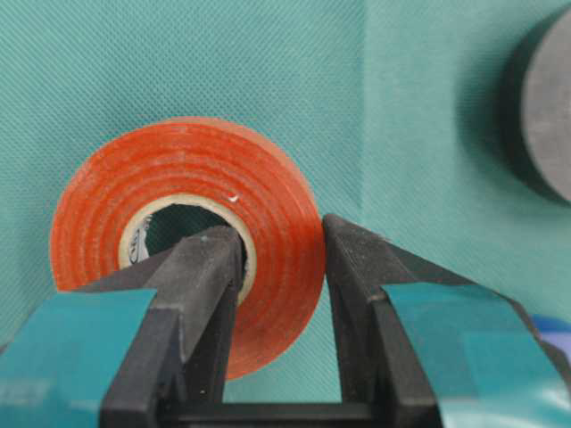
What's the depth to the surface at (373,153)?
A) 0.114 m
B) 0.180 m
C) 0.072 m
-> B
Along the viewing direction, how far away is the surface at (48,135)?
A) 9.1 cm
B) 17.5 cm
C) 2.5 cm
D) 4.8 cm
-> B
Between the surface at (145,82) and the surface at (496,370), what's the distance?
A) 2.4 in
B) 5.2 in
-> B
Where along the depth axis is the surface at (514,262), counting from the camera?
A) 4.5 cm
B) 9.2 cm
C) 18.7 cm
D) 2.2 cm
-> C
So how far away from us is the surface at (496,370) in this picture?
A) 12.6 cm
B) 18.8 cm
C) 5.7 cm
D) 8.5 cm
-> D
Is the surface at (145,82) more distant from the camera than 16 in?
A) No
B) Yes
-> A
